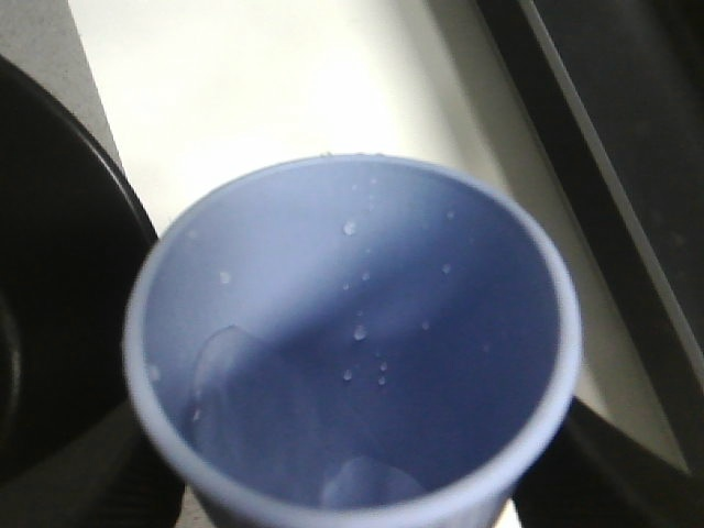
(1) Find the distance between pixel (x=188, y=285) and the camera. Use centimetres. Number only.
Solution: 11.1
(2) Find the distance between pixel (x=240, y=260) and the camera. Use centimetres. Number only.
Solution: 12.6
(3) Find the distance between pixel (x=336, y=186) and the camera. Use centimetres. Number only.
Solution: 12.5
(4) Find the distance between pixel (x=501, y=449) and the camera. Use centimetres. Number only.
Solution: 10.7
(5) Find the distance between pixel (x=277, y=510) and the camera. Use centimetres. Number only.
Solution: 6.5
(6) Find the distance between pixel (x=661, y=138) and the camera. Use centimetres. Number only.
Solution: 28.6
